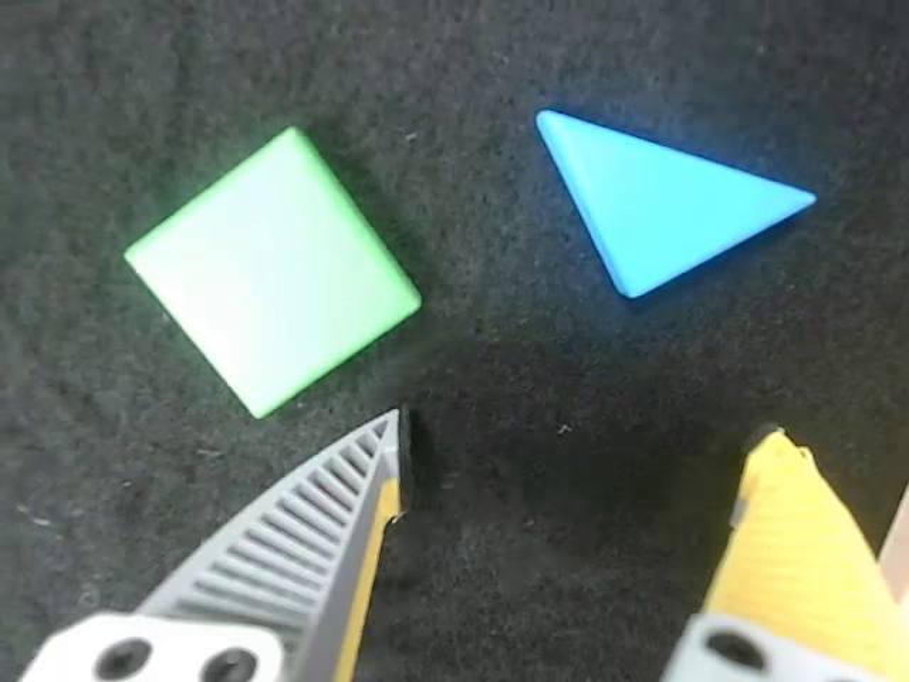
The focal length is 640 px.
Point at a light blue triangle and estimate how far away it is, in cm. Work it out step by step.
Location: (661, 199)
Endpoints: (632, 297), (678, 151)
Apparent span = sqrt((678 - 632)**2 + (297 - 151)**2) = 153 px
Physical span ~ 2.4 cm
Depth = focal length * physical span / apparent span = 640 * 2.4 / 153 = 10.0 cm
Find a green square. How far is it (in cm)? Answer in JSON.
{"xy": [271, 272], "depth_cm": 10.6}
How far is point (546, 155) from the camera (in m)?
0.112
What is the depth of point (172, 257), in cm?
10.5
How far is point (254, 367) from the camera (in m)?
0.109
